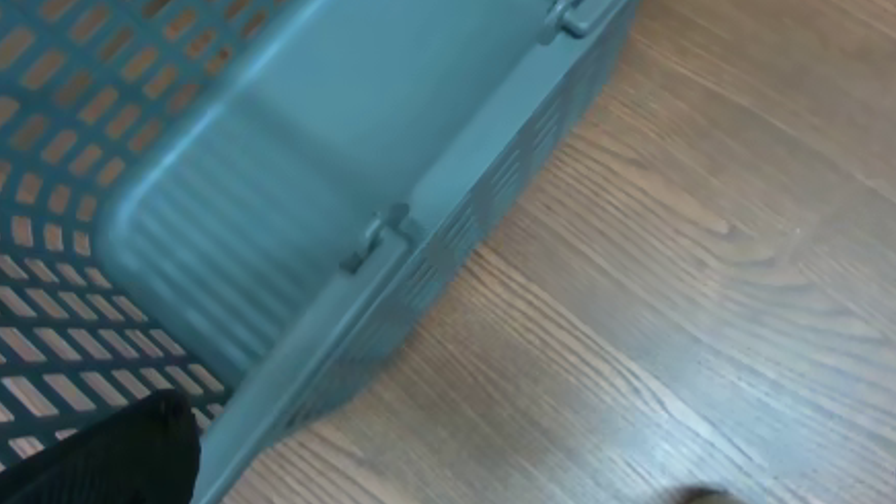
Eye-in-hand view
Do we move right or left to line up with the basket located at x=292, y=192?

Left

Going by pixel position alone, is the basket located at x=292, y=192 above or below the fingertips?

Above

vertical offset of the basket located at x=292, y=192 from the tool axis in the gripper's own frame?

14.1 cm down

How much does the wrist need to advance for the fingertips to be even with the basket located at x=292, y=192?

36.5 cm

